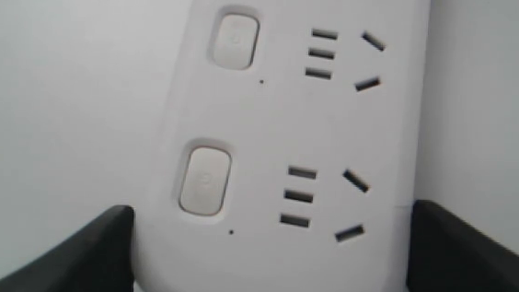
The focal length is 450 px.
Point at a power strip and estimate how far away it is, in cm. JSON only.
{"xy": [273, 217], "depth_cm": 11.2}
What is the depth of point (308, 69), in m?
0.125
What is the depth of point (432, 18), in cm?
16.6
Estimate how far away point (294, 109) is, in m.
0.121
